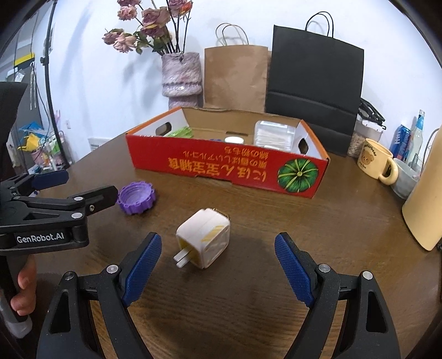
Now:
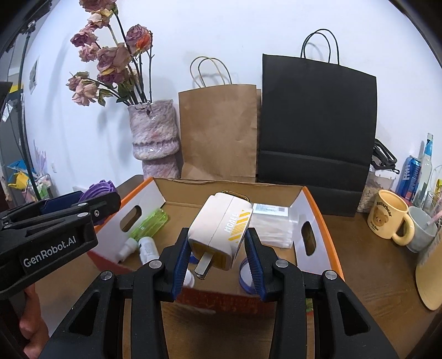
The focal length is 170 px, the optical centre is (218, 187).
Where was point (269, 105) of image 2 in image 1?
[277, 60]
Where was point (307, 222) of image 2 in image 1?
[303, 139]
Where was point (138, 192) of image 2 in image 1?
[168, 114]
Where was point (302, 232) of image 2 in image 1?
[299, 147]
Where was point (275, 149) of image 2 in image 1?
[280, 91]
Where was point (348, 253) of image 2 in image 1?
[338, 174]
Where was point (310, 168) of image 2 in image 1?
[307, 109]
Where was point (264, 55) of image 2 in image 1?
[275, 26]
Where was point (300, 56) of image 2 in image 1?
[304, 29]
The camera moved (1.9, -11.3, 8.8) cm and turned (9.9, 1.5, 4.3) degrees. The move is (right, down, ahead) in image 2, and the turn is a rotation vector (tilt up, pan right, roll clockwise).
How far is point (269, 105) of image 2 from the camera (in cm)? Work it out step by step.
Match in image 1: (277, 60)
Lens distortion: too large to triangulate
Depth by eye: about 28.0 cm
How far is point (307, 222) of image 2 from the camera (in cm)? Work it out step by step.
Match in image 1: (303, 139)
Lens distortion: too large to triangulate
Depth by eye: about 24.1 cm
